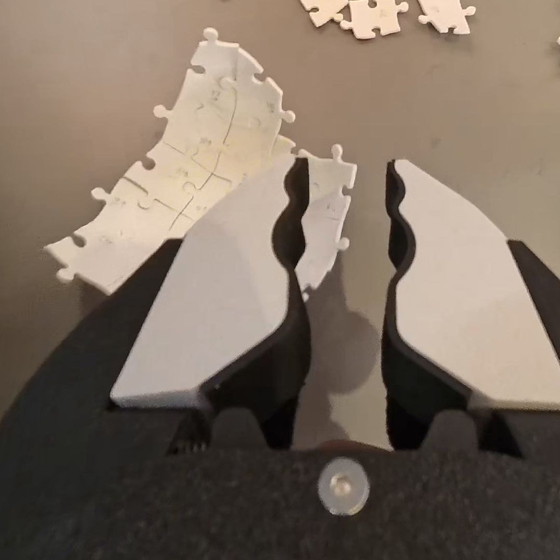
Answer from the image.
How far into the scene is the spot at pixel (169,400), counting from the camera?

70 millimetres

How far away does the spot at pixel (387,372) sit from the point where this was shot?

79 millimetres

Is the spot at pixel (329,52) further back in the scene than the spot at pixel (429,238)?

Yes

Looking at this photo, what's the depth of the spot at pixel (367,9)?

214 millimetres

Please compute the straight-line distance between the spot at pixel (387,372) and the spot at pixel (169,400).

37 millimetres

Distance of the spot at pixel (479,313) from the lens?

73 millimetres

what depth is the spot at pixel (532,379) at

64 millimetres

